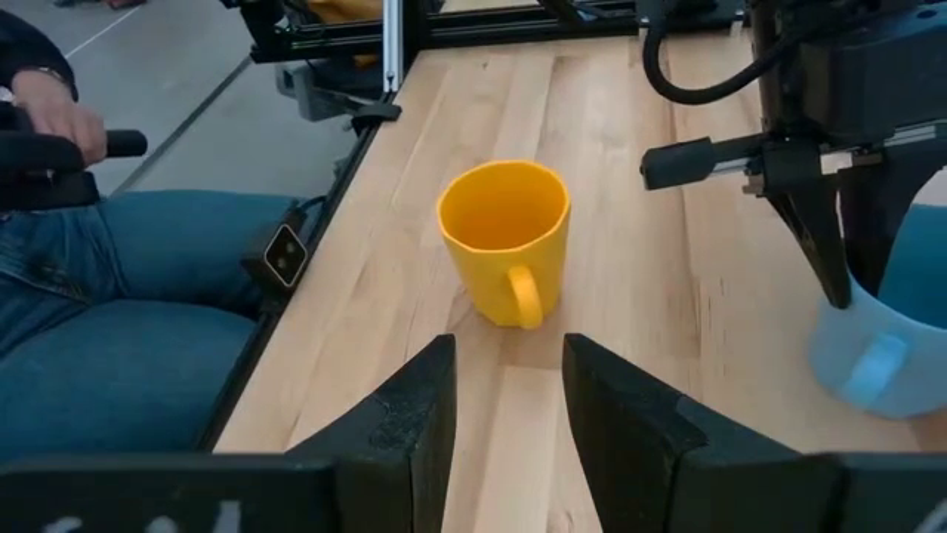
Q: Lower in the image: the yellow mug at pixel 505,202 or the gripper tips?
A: the gripper tips
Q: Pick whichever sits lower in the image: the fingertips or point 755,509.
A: point 755,509
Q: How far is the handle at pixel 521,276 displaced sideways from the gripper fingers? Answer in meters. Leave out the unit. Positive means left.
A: -0.022
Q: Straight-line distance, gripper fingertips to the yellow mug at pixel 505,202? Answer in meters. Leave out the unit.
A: 0.262
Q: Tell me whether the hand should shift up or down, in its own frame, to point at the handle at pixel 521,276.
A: down
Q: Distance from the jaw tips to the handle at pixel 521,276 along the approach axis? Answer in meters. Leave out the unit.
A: 0.182
